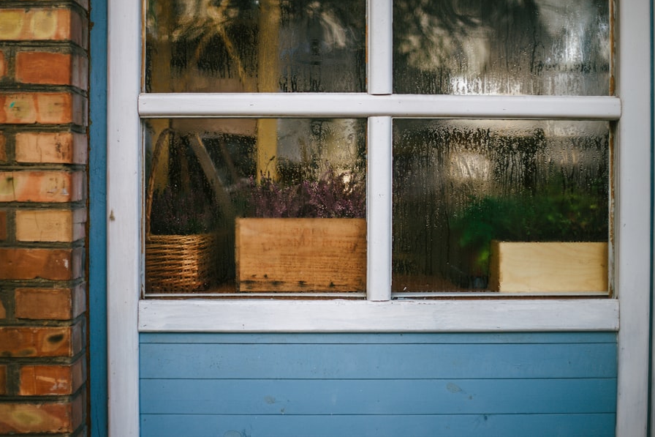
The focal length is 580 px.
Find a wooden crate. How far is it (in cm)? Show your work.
Location: (300, 255)
Opposite edges: (236, 255), (365, 255)
Apparent size = 365 - 236 = 129 px
True size ~ 27.0 cm
Distance = focal length * true size / apparent size = 580 * 27.0 / 129 = 121.4 cm
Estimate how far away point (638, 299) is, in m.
1.193
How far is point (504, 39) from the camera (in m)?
1.256
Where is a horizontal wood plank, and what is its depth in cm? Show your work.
Location: (381, 361)
Opposite edges: (143, 361), (615, 361)
Apparent size = 615 - 143 = 472 px
True size ~ 96.1 cm
Distance = focal length * true size / apparent size = 580 * 96.1 / 472 = 118.1 cm
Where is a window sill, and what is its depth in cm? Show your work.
Location: (376, 317)
Opposite edges: (142, 317), (617, 313)
Apparent size = sqrt((617 - 142)**2 + (317 - 313)**2) = 475 px
True size ~ 96.3 cm
Distance = focal length * true size / apparent size = 580 * 96.3 / 475 = 117.6 cm
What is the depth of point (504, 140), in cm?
123.8
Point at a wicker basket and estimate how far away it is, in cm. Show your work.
Location: (175, 250)
Opposite edges: (158, 137), (186, 291)
Apparent size = sqrt((186 - 158)**2 + (291 - 137)**2) = 157 px
True size ~ 32.6 cm
Distance = focal length * true size / apparent size = 580 * 32.6 / 157 = 120.4 cm
